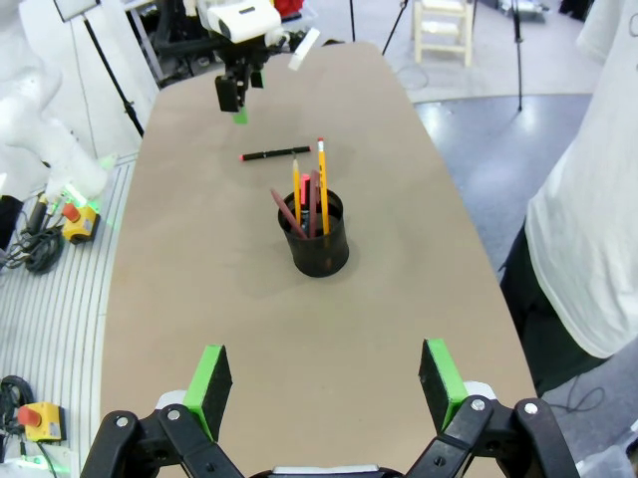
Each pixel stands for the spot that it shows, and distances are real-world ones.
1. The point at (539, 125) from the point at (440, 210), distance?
Straight line: 1.97 m.
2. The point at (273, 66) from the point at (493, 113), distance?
Straight line: 1.74 m.
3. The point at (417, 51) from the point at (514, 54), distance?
Straight line: 0.92 m.
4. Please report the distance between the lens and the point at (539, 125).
I'd say 1.91 m.
